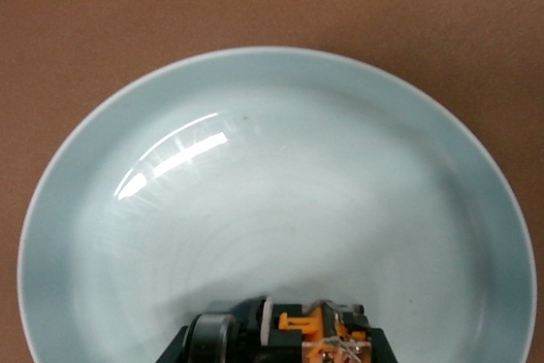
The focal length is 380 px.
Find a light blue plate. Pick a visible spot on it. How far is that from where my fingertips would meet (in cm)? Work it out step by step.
Where the fingertips would meet: pixel (282, 356), depth ≈ 16.4 cm
Light blue plate: pixel (286, 173), depth ≈ 13.8 cm
Ahead = object depth − fingertip depth = 13.8 − 16.4 = -2.6 cm
Right of the fingertips ≈ 0.3 cm
Down from the fingertips ≈ -7.7 cm
Straight-line distance = √(ahead² + right² + down²) = √((-2.6)² + 0.3² + (-7.7)²) = 8.1 cm
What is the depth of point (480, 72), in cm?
13.2
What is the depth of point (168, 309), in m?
0.153
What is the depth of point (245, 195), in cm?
14.1
